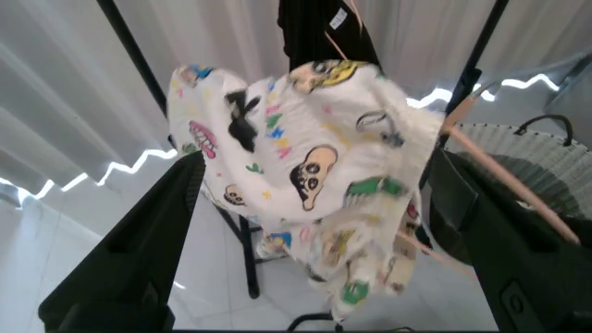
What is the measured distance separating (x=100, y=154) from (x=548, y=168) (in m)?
1.88

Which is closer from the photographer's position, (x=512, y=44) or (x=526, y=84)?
(x=512, y=44)

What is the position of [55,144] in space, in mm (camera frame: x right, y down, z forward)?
(-1050, -107, 1308)

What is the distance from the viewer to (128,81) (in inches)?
46.49

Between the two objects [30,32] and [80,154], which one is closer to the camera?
[30,32]

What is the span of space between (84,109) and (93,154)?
297 mm

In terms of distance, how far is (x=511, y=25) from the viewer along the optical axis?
1.33 meters

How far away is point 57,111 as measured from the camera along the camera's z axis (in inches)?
47.65

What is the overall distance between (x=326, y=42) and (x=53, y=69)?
1.07 meters

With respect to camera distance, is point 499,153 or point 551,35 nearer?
point 499,153

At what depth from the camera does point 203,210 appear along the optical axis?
1.39m

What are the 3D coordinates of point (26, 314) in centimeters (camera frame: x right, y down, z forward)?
(-107.4, 58.2, 119.5)

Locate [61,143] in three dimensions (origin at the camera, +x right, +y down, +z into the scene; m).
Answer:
(-1.036, -0.113, 1.322)

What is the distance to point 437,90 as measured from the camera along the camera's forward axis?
5.380 feet

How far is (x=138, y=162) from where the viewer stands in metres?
1.55

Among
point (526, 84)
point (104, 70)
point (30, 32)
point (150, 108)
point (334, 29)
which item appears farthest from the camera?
point (526, 84)

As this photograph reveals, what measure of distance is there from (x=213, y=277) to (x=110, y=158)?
818mm

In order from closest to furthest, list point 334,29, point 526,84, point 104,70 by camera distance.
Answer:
point 334,29 → point 104,70 → point 526,84

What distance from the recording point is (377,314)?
3.635ft

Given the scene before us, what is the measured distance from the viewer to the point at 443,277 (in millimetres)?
1153

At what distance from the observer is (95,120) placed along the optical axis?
4.248ft

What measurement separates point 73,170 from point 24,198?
302mm

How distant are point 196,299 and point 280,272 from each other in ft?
1.14
